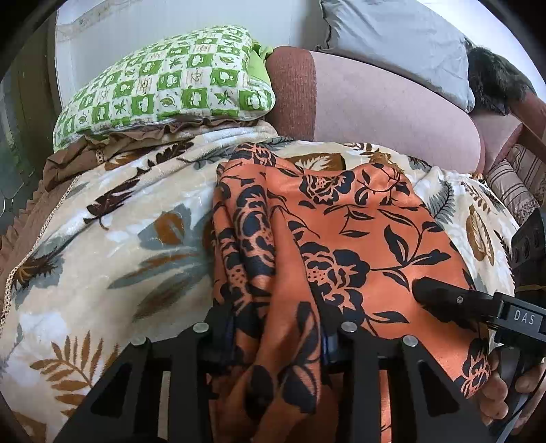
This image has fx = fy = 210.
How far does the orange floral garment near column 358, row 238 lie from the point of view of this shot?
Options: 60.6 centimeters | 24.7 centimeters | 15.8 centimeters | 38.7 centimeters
15.8 centimeters
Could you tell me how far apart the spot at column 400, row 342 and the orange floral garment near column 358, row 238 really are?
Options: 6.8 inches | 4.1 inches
4.1 inches
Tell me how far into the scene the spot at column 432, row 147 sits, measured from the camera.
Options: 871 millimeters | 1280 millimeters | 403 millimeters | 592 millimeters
403 millimeters
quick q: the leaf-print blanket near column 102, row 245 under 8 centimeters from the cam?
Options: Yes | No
No
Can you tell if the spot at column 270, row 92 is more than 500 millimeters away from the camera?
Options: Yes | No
No
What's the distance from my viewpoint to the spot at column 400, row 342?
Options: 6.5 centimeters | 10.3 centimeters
6.5 centimeters
